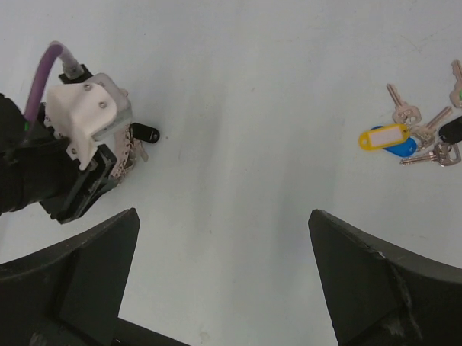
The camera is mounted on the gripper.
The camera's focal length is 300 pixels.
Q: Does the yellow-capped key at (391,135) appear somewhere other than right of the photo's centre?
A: no
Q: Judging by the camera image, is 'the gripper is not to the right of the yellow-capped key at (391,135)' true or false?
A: true
